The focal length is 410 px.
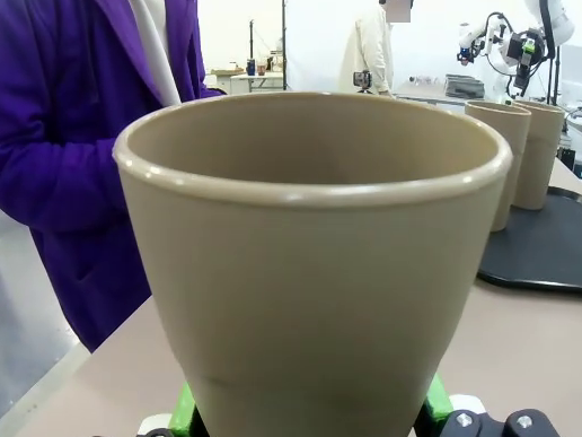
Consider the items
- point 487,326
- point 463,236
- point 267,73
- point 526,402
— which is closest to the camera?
point 463,236

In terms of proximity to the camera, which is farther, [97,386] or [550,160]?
[550,160]

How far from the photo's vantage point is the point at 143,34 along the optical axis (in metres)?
0.507

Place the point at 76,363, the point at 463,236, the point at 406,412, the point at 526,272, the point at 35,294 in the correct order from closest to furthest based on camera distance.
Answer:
the point at 463,236 → the point at 406,412 → the point at 526,272 → the point at 76,363 → the point at 35,294

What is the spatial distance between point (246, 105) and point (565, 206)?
2.115 ft

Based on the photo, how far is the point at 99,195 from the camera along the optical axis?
0.468m

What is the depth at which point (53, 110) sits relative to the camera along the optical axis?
462 millimetres

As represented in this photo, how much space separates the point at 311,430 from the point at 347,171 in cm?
6.9

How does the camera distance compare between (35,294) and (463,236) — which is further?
(35,294)

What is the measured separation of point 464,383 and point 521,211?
1.236ft

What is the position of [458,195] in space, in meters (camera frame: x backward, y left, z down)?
(-0.052, -0.023, -0.003)

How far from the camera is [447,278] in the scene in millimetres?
60

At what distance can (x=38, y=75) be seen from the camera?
0.418 m

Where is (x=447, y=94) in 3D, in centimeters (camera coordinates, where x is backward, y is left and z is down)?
(-218.0, -89.9, -73.0)

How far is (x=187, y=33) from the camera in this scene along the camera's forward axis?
23.92 inches

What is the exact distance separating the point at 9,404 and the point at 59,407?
1347 millimetres

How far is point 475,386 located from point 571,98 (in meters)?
2.578

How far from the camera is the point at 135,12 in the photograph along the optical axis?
1.620ft

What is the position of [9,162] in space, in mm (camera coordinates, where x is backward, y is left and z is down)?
(-414, 346, -71)

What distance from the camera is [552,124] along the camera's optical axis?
1.592ft

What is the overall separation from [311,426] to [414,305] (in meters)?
0.034

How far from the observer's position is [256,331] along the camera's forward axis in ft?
0.198

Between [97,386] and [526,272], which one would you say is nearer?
[97,386]
